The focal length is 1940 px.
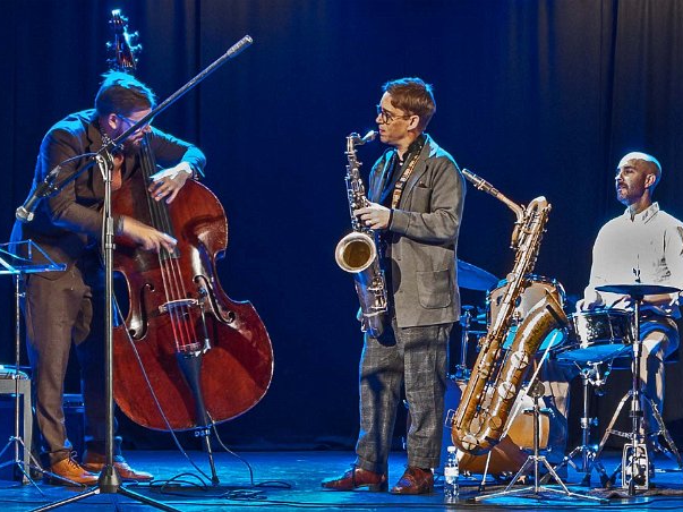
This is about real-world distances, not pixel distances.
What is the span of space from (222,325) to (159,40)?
4765 millimetres

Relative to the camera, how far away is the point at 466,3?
12.9 m

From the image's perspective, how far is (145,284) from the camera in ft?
26.8

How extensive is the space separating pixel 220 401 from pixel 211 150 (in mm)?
4740

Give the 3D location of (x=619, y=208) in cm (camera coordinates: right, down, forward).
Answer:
(186, -31, 1297)

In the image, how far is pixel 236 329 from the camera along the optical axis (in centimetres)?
817

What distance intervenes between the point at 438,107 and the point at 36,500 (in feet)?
19.1

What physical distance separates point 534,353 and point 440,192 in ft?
2.70

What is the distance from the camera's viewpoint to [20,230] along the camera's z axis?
9.02m

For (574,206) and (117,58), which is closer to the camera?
(117,58)

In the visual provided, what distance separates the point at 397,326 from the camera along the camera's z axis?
8.57m

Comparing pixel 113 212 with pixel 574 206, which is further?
pixel 574 206

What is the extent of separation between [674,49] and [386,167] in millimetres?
4701

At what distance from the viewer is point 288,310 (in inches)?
504

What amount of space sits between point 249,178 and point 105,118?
3.96 meters

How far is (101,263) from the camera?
9.01m

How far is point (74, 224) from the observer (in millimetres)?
8440

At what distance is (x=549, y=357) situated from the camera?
32.5 feet

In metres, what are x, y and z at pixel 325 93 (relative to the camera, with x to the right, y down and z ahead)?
(-0.10, -1.07, 12.82)

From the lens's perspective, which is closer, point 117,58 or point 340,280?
point 117,58

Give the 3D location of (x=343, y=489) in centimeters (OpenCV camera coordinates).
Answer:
(1, 105, 868)
